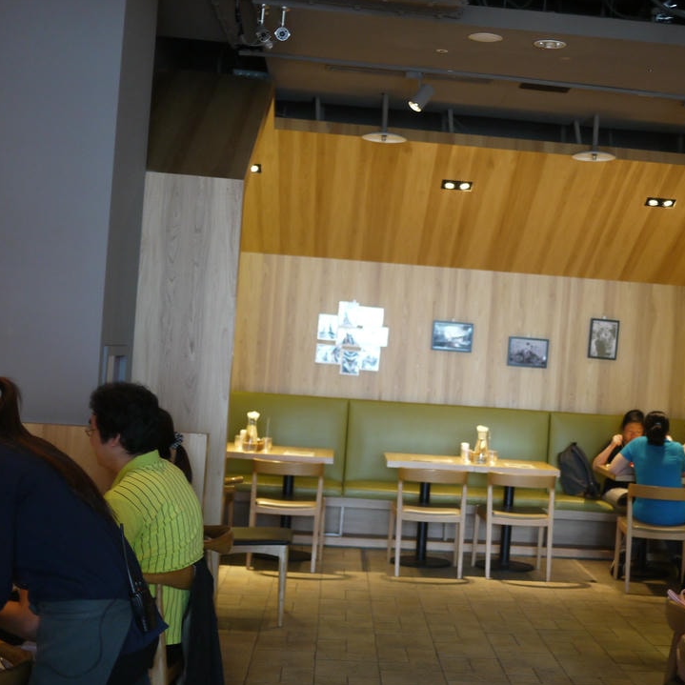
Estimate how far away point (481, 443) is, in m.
9.691
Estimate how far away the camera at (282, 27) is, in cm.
678.1
